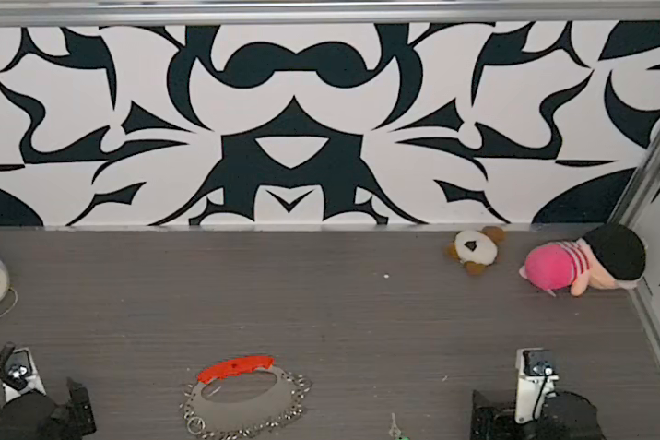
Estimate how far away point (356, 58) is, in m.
1.044
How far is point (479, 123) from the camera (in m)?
1.136
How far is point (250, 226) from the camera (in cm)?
128.1
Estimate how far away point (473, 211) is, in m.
1.271
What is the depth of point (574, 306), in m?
1.140
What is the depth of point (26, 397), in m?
0.769
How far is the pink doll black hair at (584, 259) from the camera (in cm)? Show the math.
Opposite edges: (520, 265), (648, 253)
True size ≈ 19.7 cm
Apparent size = sqrt((648 - 520)^2 + (265 - 253)^2) = 129 px
Focal length ≈ 700 px
Depth = focal length * true size / apparent size = 700 * 19.7 / 129 = 106.9 cm
